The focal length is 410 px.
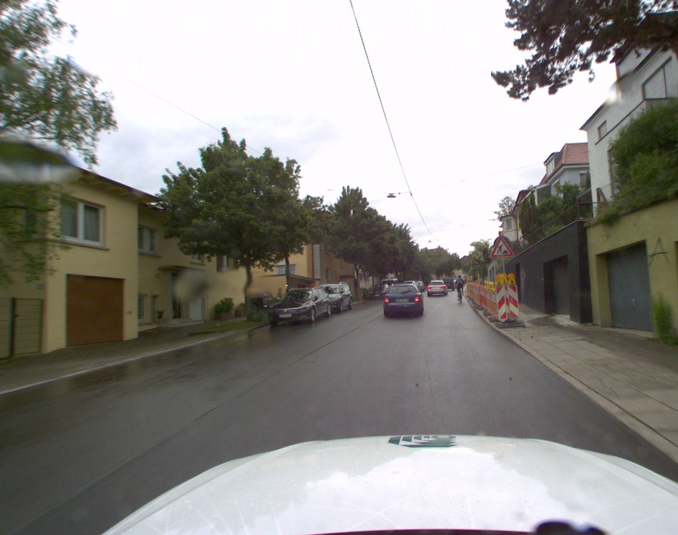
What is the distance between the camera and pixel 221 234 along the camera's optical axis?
67.2 ft

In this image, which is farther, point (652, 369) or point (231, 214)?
point (231, 214)

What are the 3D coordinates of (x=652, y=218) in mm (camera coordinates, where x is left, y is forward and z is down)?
(-6787, 7847, -1060)

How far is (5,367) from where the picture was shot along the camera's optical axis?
1178cm

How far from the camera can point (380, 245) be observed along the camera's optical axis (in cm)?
4012

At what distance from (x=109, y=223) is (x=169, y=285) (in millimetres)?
4781

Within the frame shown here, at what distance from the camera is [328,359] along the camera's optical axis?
824 cm

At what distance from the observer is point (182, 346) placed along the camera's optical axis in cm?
1263

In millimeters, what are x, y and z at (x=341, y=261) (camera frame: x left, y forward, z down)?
(-802, 48476, -606)

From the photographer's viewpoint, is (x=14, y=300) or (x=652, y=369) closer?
(x=652, y=369)

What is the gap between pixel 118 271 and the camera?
1708 cm

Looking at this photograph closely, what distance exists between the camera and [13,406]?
14490 mm

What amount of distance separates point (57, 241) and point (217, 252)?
6347mm

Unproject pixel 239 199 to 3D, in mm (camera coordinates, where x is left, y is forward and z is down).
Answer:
(3805, 17824, -2698)

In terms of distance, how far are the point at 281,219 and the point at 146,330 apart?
7.49 metres

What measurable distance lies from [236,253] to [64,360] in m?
7.60

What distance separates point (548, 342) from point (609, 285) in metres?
4.19

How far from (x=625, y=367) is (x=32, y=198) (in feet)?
46.2

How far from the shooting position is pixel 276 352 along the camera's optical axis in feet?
31.6

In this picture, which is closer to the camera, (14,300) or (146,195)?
(14,300)

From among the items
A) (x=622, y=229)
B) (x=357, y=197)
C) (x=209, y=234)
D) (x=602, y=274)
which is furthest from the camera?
(x=357, y=197)

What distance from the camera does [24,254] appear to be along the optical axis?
1265 centimetres

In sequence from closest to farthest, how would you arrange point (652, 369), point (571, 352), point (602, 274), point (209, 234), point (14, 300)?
1. point (652, 369)
2. point (571, 352)
3. point (602, 274)
4. point (14, 300)
5. point (209, 234)
